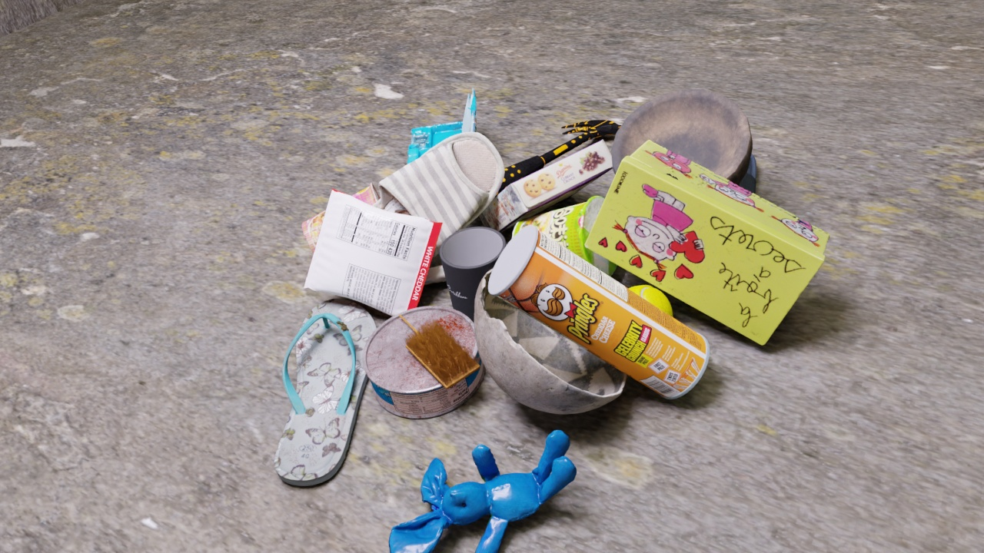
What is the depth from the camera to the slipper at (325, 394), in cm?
78.8
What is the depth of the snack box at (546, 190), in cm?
92.8
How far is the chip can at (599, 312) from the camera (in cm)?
68.3
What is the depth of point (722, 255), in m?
0.712
